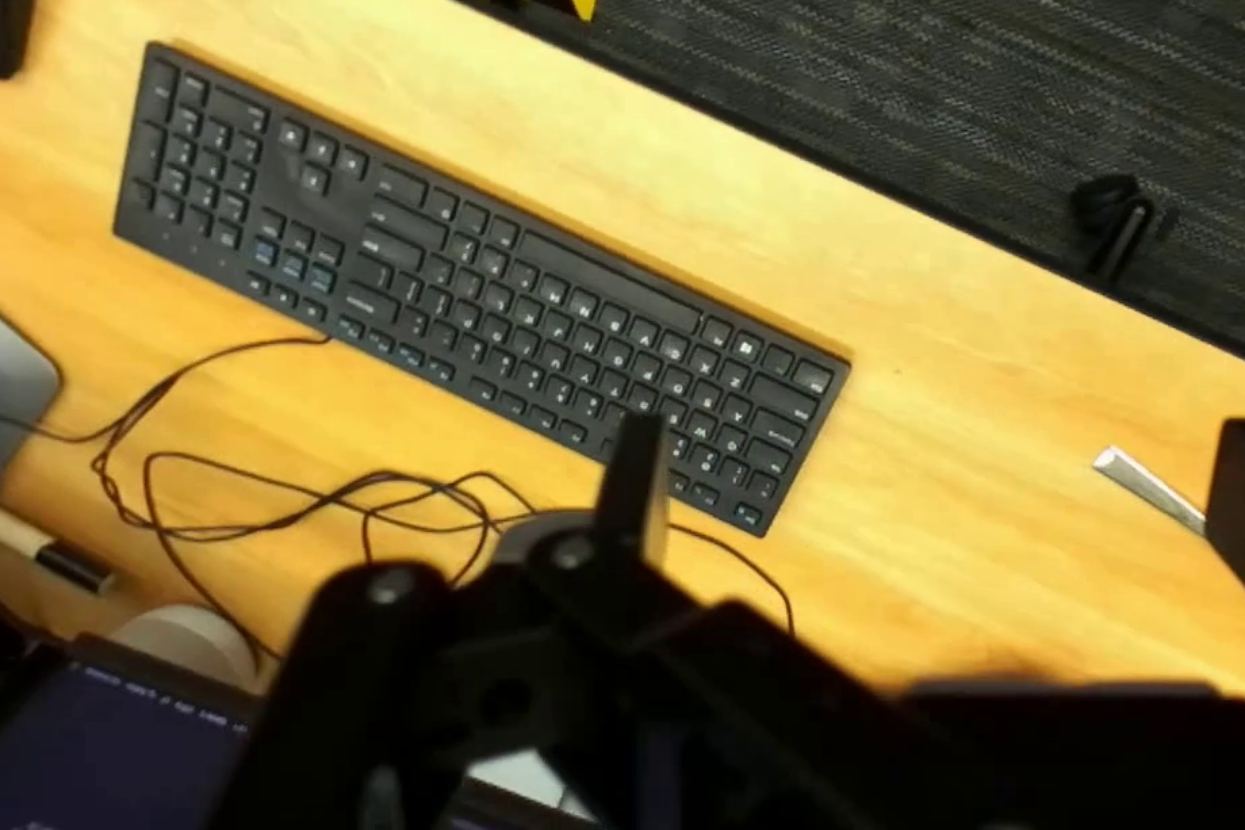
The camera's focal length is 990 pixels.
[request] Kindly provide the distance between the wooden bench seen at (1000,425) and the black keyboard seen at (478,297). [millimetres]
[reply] 319
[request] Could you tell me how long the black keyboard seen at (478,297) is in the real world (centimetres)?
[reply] 46.6
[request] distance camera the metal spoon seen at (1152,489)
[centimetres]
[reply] 56.1
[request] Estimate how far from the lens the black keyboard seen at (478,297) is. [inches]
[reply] 23.7
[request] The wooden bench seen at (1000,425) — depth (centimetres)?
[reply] 56.5
